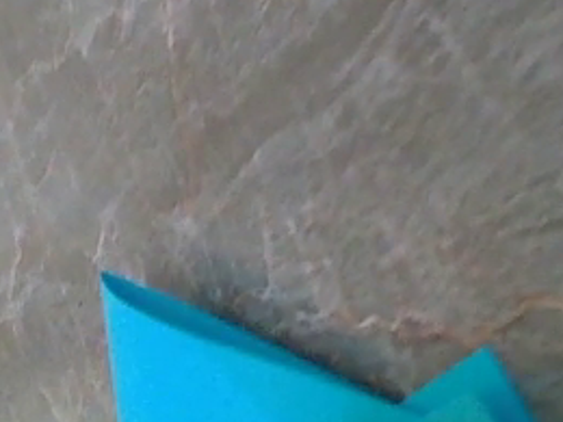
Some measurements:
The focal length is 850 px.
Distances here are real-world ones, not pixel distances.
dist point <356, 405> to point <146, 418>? roughly 48 millimeters
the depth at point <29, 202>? Estimated at 177 millimeters.
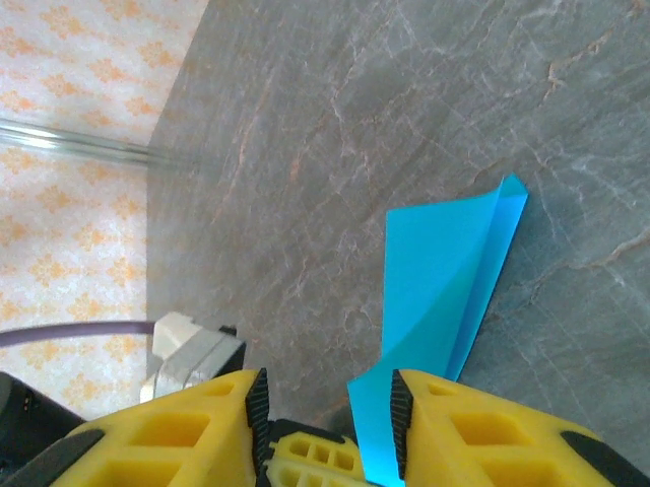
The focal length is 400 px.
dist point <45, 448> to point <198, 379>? roughly 93 millimeters
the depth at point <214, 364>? Estimated at 169 millimeters.
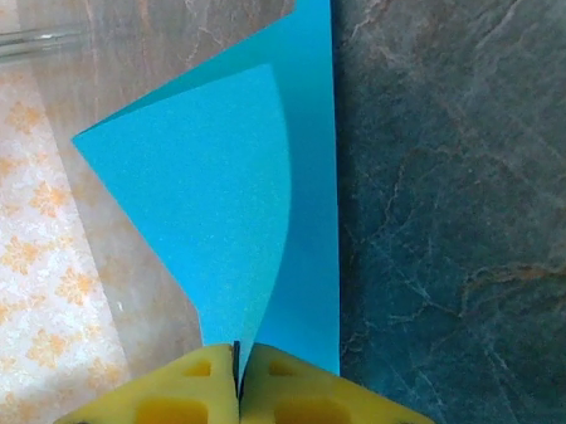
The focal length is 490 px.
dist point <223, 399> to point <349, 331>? roughly 73 millimeters
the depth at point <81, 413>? Estimated at 67 millimeters.
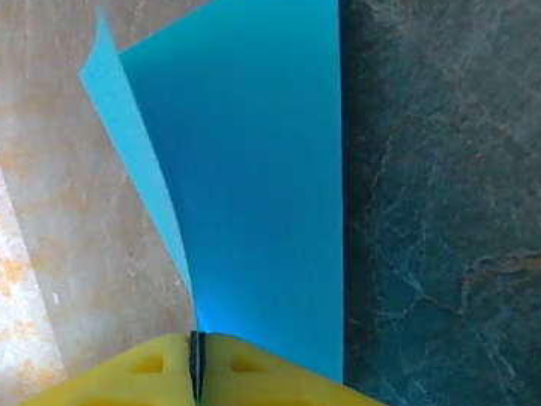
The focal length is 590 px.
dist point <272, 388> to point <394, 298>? roughly 48 millimeters
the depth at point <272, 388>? Estimated at 76 millimeters.
